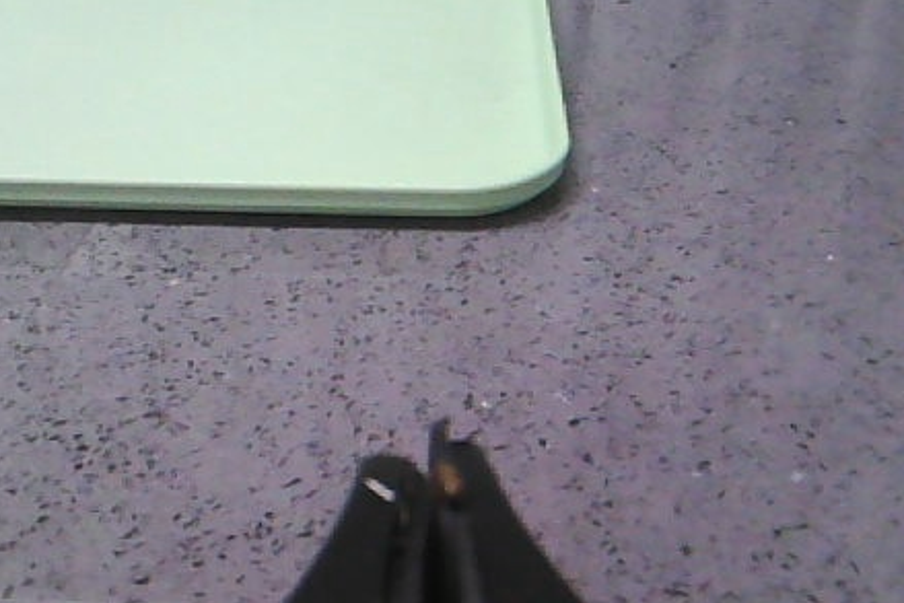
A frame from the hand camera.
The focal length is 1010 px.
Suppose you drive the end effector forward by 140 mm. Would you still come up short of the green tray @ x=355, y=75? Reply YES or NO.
YES

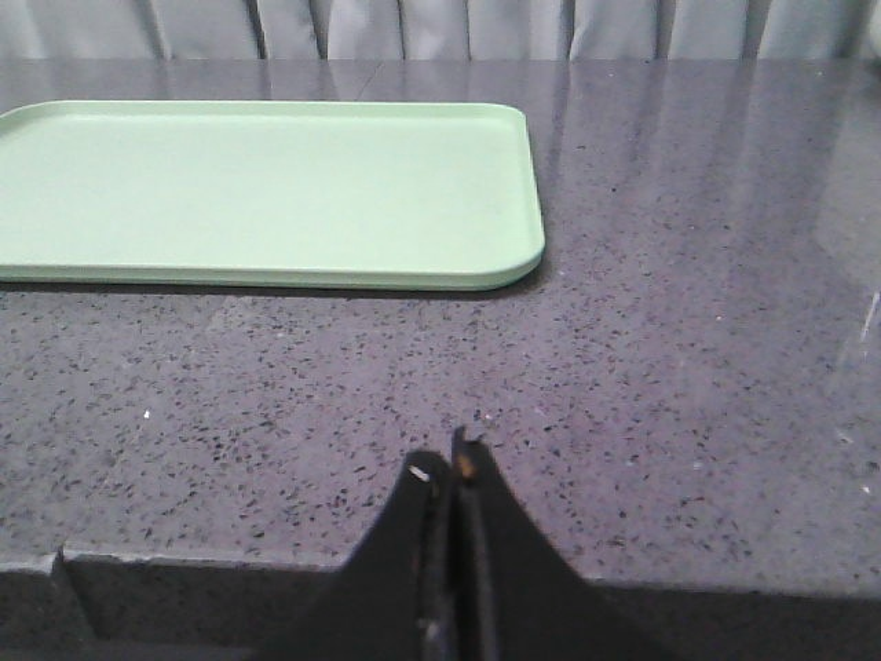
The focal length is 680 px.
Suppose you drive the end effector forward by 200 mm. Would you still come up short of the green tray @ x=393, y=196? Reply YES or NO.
YES

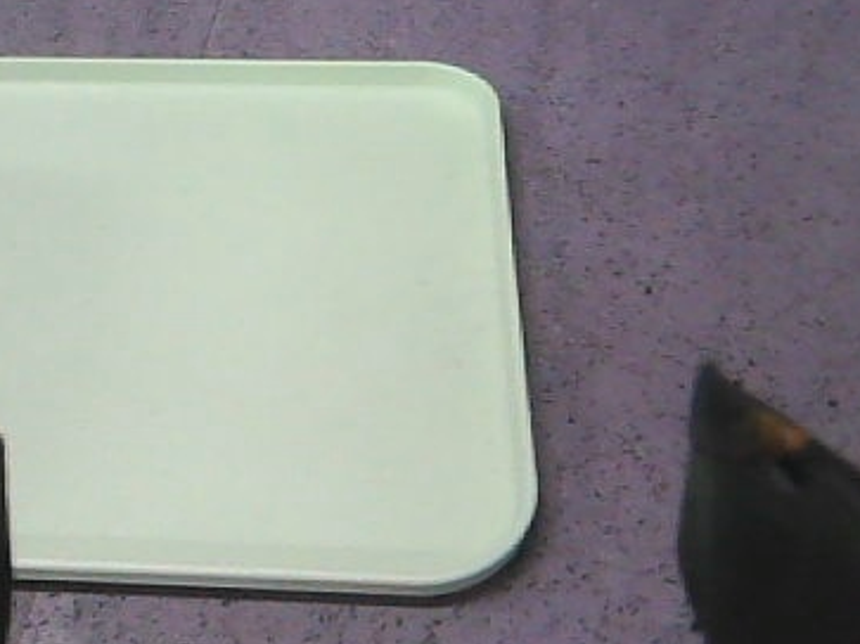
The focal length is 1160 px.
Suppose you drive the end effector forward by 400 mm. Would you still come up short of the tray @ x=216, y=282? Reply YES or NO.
NO

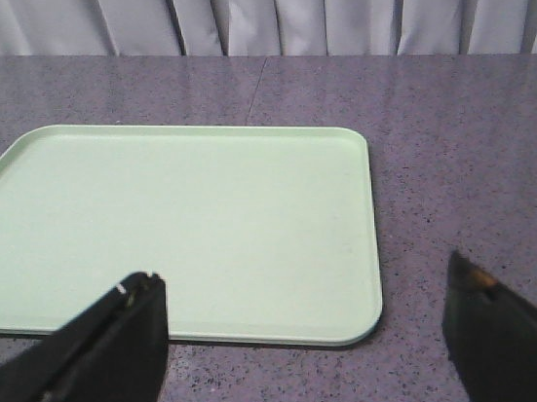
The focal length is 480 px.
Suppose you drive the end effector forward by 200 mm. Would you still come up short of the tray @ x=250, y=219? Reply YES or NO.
YES

